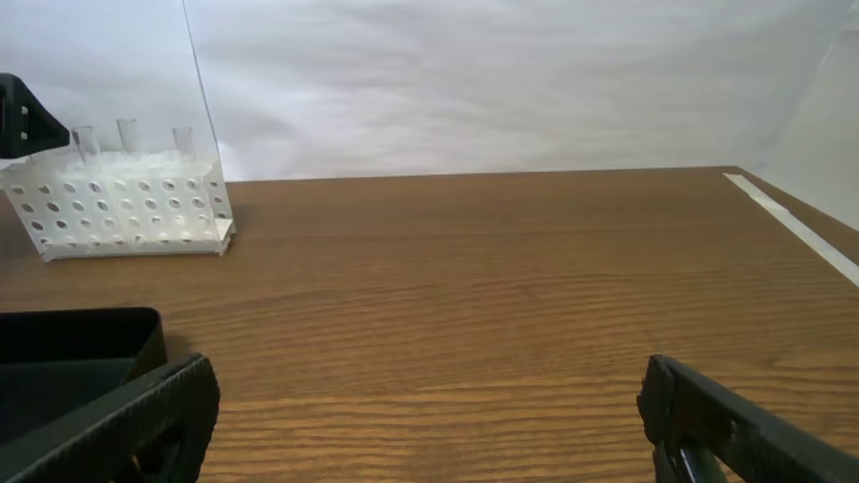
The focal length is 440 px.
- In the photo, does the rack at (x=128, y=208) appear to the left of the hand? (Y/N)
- Y
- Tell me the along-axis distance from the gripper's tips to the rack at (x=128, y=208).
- 11.3 in more.
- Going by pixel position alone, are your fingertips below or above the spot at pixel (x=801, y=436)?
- The fingertips appear above the spot at pixel (x=801, y=436) in the photo.
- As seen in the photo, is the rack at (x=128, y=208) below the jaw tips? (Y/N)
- N.
